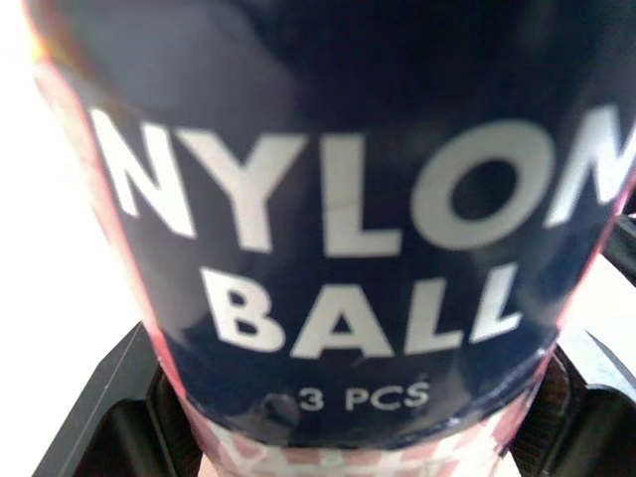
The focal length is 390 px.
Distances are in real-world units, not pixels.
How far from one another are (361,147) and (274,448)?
0.152 ft

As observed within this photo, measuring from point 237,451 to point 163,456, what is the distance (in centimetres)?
1.5

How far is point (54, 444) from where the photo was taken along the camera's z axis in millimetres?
54

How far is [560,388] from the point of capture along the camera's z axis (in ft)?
0.197

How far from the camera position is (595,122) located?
0.109 ft

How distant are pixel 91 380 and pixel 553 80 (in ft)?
0.234

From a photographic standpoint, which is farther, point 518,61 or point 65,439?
point 65,439

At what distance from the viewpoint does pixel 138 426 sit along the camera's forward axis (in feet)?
0.196

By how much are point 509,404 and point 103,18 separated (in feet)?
0.213

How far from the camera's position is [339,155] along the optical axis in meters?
0.032

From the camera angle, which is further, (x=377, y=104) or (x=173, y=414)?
(x=173, y=414)

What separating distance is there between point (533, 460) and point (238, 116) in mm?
74

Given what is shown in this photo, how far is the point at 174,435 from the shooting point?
0.210ft

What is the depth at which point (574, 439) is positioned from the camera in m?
0.060

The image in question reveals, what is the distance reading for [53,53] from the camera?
0.112 ft

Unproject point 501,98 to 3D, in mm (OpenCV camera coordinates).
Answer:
(14, -11, 31)

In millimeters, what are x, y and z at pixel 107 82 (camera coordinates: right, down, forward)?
(-18, -13, 33)

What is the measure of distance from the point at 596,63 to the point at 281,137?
0.026 metres

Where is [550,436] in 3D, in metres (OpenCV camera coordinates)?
(0.038, 0.032, 0.063)

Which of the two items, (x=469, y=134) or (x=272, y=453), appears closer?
(x=469, y=134)

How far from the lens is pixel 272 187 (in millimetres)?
34
